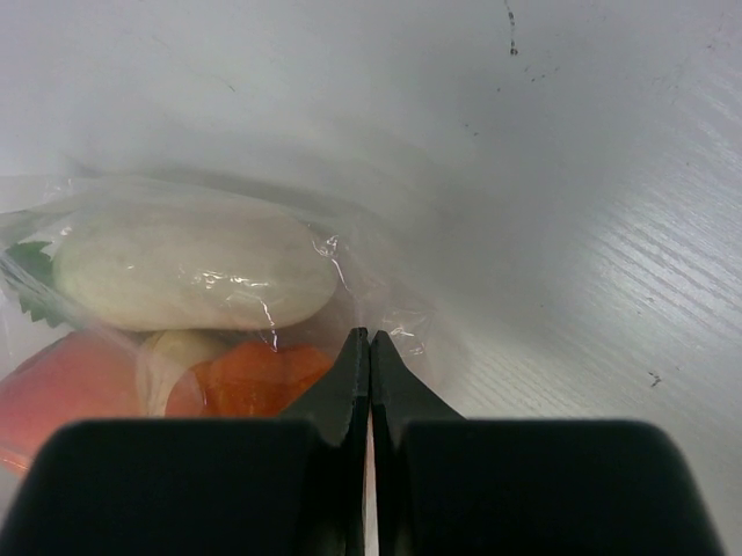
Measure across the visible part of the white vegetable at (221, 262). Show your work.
Physical size ≈ 11.7 cm
Endpoints: (53, 264), (332, 261)
Apparent size = sqrt((332 - 53)^2 + (264 - 261)^2) = 279 px
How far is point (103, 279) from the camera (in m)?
0.176
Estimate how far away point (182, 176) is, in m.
0.214
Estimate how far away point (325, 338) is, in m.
0.182
